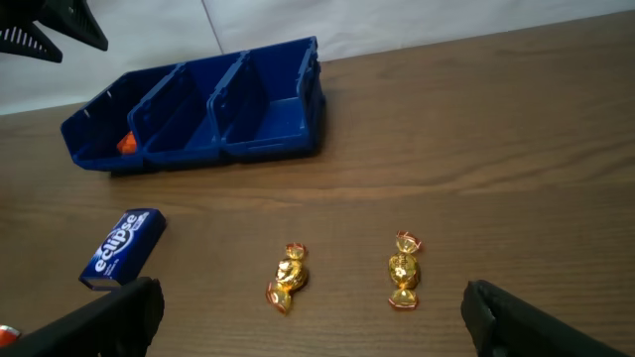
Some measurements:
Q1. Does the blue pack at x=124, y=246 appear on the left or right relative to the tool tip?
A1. left

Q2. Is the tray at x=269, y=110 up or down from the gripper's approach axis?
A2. down

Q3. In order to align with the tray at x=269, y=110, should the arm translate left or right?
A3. left

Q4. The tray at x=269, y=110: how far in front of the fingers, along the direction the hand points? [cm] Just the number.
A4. 38.2

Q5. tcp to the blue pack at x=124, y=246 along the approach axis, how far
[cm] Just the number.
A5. 14.7

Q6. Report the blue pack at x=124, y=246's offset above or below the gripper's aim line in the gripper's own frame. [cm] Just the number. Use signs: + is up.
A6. -11.1

